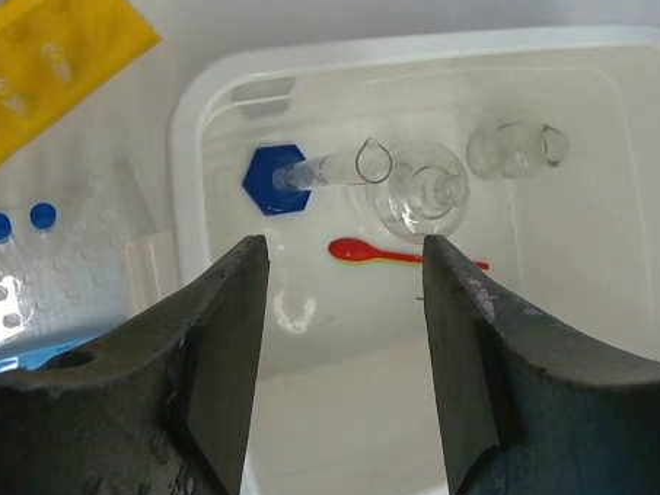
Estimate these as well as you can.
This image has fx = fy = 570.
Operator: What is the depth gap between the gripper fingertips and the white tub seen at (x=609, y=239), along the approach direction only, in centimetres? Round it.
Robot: 15 cm
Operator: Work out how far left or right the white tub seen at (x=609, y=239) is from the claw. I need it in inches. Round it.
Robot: 8 in right
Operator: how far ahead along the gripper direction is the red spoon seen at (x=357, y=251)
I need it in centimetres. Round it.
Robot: 16 cm
